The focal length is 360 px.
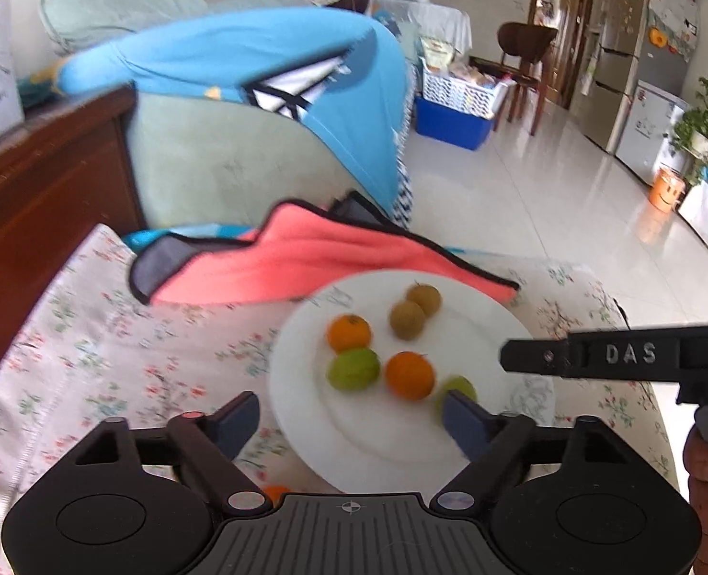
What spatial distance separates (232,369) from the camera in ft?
0.80

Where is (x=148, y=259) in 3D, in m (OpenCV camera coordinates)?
(-0.193, -0.029, 0.298)

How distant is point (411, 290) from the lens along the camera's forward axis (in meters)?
0.28

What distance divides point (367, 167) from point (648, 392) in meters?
0.36

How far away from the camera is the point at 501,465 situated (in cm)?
6.8

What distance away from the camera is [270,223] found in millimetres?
336

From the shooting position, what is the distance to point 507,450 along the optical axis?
0.244 ft

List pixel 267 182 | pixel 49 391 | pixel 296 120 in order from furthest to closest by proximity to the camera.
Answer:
pixel 267 182
pixel 296 120
pixel 49 391

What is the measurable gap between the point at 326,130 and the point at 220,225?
6.78 inches

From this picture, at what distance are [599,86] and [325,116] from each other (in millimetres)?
3323

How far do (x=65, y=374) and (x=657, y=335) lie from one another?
37.1 cm

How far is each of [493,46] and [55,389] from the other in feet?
12.24

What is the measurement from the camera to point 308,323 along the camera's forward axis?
0.876 feet

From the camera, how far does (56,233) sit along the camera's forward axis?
24.7cm

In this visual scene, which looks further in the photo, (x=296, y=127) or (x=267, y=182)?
(x=267, y=182)

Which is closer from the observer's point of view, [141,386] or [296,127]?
[141,386]

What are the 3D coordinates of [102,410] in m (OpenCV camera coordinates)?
(-0.185, 0.087, 0.203)

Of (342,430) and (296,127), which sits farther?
(296,127)

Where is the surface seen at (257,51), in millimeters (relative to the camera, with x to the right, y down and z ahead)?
(-89, -223, 274)

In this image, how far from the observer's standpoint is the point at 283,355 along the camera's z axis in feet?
0.79

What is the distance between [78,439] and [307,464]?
171 mm

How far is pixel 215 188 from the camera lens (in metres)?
0.38

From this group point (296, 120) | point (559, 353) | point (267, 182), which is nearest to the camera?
point (559, 353)
